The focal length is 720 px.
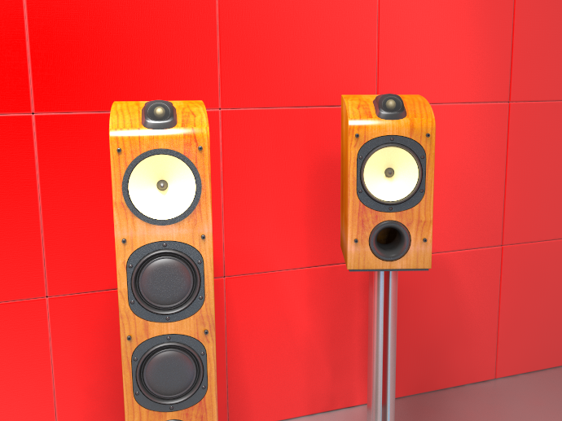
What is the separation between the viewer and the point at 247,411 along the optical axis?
2.28 metres

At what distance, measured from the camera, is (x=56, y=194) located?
1971mm

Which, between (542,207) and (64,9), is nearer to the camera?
(64,9)

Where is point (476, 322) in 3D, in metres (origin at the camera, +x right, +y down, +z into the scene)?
(0.69, 0.39, 2.52)

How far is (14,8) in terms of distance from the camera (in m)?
1.85

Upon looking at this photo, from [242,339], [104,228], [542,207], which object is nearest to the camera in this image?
[104,228]

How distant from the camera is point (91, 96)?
195 centimetres

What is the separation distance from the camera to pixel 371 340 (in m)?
1.86

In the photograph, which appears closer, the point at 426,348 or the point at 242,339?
the point at 242,339

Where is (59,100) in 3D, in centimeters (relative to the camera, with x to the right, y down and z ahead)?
(-58, -29, 193)

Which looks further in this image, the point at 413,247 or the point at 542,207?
the point at 542,207

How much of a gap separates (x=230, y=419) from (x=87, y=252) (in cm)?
70

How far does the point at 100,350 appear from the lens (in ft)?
6.85

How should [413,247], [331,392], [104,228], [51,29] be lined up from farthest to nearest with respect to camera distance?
[331,392] → [104,228] → [51,29] → [413,247]

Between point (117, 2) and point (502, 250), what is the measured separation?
1.51 meters

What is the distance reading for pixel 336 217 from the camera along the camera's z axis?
89.1 inches

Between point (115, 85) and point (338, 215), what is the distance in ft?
2.55

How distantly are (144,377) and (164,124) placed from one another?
553 mm

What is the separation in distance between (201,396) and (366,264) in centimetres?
49

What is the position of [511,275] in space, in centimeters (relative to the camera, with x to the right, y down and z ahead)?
(82, 23, 253)

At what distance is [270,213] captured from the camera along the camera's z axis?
7.17 ft

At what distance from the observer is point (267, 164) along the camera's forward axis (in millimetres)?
2153

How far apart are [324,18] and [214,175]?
567mm
